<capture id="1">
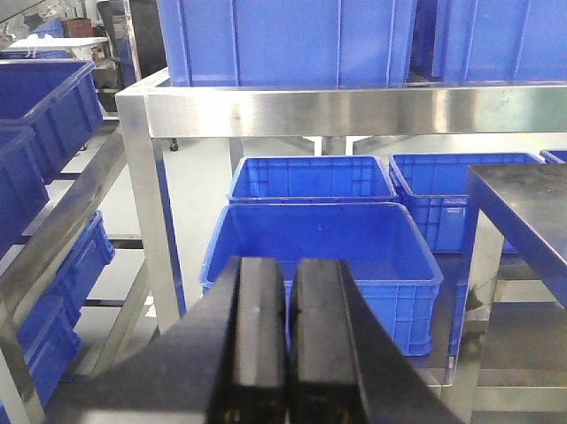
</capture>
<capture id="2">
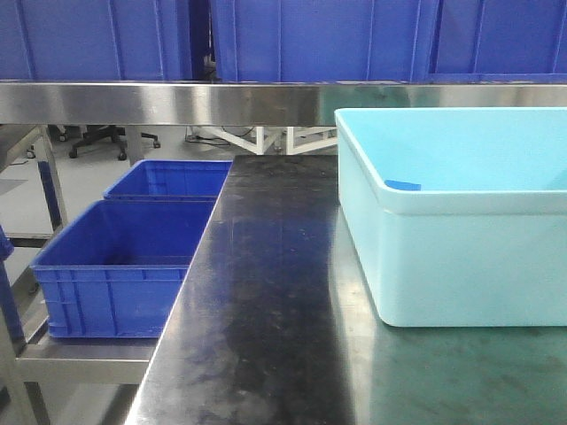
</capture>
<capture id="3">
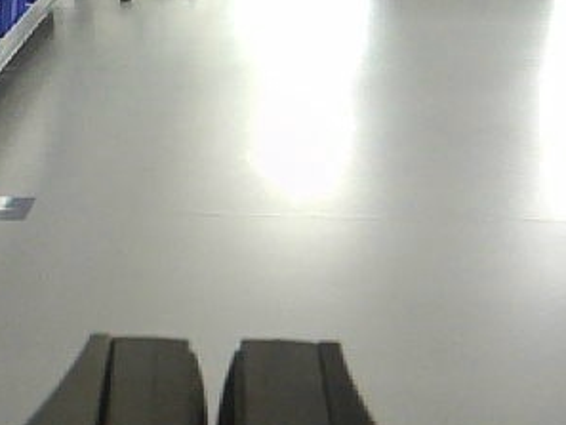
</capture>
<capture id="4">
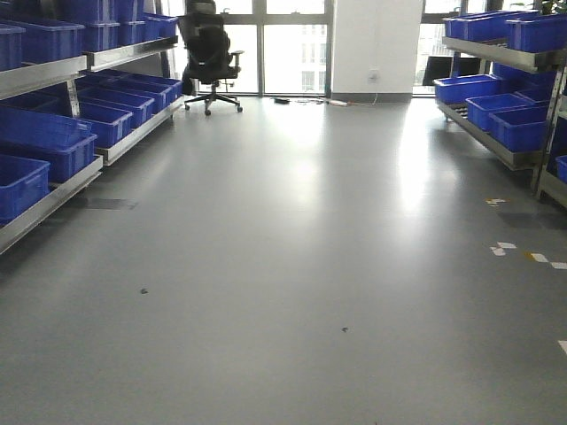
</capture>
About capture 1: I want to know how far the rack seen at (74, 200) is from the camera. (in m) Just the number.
0.880

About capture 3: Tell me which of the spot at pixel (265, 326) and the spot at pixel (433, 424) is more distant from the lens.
spot at pixel (265, 326)

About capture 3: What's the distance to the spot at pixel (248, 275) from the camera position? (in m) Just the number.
2.001

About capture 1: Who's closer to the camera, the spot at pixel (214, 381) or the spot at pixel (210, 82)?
spot at pixel (214, 381)

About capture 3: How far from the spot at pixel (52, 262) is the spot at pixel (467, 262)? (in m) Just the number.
0.904

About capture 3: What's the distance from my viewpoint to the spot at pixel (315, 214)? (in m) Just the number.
2.268

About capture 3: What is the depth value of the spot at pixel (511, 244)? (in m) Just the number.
2.164

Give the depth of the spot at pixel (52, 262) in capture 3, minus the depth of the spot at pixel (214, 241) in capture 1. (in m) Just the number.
1.160

